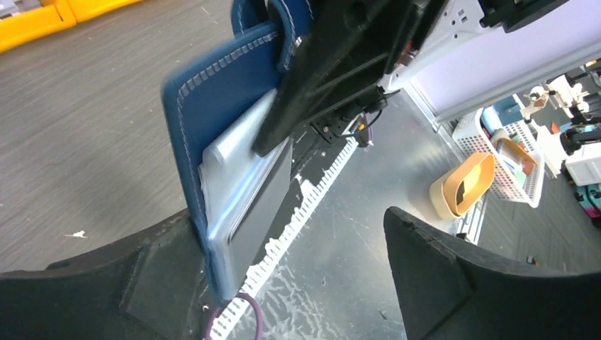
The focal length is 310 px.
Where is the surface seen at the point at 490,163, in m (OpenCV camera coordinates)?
(0.501, -0.023, 0.799)

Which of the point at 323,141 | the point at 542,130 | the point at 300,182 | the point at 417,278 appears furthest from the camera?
the point at 542,130

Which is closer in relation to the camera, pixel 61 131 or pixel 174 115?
pixel 174 115

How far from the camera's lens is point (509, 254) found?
2.616 metres

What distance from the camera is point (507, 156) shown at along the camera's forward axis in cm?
90.5

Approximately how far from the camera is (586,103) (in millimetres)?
1078

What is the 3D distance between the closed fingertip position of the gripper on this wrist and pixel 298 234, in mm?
405

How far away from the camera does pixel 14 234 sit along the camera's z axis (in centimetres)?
34.2

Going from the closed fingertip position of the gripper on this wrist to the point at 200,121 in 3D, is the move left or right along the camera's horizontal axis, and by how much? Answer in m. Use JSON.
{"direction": "left", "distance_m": 0.029}

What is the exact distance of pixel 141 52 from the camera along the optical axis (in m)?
0.475

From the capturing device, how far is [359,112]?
26.24 inches

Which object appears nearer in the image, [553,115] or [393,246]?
[393,246]

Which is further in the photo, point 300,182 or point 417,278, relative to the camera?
point 300,182

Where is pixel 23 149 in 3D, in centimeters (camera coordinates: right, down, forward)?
(-33.4, -2.7, 36.5)

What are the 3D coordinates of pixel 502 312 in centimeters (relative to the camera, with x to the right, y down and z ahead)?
(4.1, 2.9, 6.2)

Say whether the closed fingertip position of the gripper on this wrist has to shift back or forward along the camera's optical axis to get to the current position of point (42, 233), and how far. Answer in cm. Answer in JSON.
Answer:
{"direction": "forward", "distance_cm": 20.6}

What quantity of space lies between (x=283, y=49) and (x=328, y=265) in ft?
1.621

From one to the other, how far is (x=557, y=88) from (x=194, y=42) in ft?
4.169

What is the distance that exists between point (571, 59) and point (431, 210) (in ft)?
1.433

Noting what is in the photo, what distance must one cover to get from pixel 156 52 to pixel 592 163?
4.905 meters

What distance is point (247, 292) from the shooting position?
1.532 feet

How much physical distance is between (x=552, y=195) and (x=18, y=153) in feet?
14.973

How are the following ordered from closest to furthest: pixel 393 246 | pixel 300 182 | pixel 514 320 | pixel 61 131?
1. pixel 514 320
2. pixel 393 246
3. pixel 61 131
4. pixel 300 182

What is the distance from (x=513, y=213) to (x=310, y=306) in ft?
10.078

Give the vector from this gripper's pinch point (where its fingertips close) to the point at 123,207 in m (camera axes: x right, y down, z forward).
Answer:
(-0.235, 0.029, 0.258)

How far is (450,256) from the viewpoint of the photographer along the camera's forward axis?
8.2 centimetres

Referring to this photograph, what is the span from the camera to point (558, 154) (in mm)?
1203
